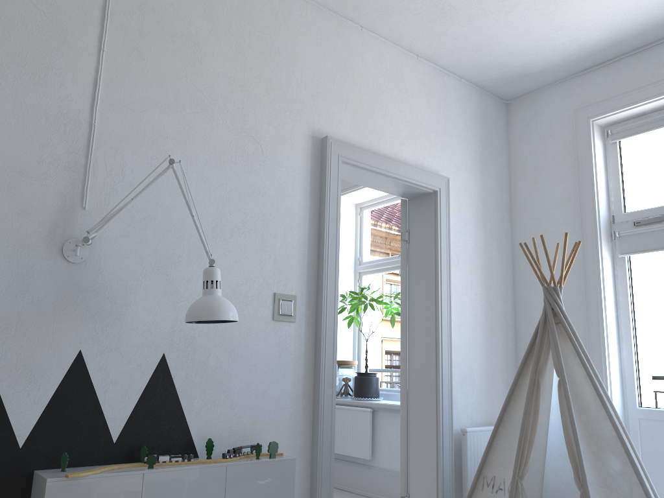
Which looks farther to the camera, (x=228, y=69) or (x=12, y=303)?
(x=228, y=69)

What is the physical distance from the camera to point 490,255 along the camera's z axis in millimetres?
3769

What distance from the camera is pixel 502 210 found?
3.93 metres

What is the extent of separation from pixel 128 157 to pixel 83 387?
91 centimetres

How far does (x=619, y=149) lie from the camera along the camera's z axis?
11.8 ft

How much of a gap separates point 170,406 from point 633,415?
258 cm

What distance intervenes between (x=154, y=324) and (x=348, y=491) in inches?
124

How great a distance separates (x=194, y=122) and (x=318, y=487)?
1728 mm

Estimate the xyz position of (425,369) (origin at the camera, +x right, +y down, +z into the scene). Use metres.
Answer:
(0.54, 0.67, 3.31)

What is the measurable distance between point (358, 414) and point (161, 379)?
9.13ft

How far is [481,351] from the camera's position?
11.7ft

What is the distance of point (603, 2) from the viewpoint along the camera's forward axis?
9.95 ft

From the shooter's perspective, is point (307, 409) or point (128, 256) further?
point (307, 409)

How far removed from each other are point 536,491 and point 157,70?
113 inches

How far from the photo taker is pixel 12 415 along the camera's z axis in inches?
76.6

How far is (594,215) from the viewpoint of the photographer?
348cm

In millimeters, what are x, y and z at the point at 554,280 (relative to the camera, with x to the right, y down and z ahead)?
(1119, 135, 2897)

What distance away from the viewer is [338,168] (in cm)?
297

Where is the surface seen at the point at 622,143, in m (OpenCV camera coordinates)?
(1.81, -0.68, 3.58)

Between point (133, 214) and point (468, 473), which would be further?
point (468, 473)

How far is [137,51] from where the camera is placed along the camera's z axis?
7.91ft

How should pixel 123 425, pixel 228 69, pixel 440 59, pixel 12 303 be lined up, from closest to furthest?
1. pixel 12 303
2. pixel 123 425
3. pixel 228 69
4. pixel 440 59

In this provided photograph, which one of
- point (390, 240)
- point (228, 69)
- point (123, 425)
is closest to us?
point (123, 425)
